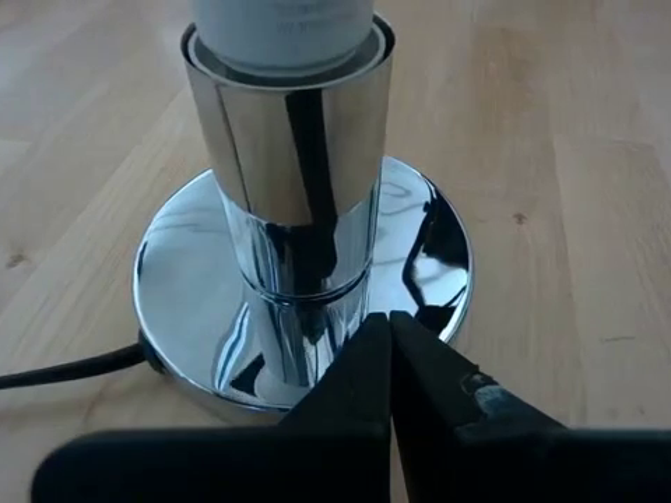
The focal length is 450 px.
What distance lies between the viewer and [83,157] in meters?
0.176

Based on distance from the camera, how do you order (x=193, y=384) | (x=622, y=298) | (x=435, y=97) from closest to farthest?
(x=193, y=384)
(x=622, y=298)
(x=435, y=97)

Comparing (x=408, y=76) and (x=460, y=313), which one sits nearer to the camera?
(x=460, y=313)

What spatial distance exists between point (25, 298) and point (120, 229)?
0.112 ft

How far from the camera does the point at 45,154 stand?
0.581 ft

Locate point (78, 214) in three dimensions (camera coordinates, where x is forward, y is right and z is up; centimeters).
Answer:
(15.7, -8.8, 1.3)

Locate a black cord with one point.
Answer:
(10, 377)

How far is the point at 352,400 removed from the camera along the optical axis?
65 millimetres

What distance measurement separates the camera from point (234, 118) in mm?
72

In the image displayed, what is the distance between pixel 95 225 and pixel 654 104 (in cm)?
23.3

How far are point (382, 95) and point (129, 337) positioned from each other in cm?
9.9

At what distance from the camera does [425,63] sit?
0.706ft

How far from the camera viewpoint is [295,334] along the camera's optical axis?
11.0 cm

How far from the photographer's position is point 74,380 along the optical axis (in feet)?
0.406

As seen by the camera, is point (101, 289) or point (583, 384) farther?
point (101, 289)

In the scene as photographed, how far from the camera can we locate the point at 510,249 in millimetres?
146

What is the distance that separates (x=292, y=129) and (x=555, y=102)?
0.167m

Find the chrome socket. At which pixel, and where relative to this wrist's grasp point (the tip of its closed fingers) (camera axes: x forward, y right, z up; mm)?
(291,182), offset (-29, -21, 32)

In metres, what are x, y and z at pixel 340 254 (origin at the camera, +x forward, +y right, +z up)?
(0.096, 0.001, -0.001)
